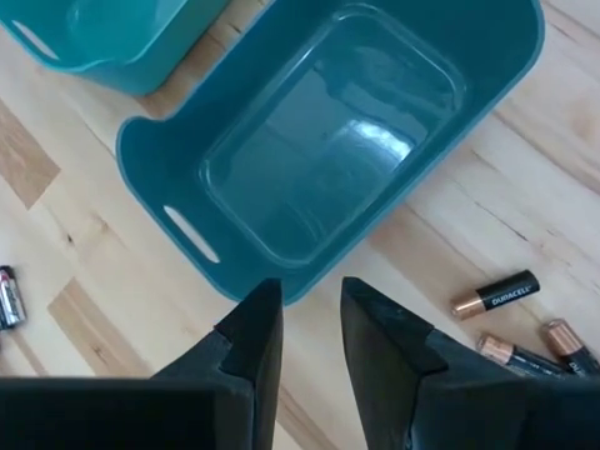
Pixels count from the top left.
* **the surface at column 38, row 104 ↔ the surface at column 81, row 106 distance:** 5 centimetres
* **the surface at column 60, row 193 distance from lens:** 33 centimetres
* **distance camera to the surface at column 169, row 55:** 29 centimetres
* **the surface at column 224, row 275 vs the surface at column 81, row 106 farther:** the surface at column 81, row 106
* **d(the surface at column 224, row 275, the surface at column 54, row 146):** 22 centimetres
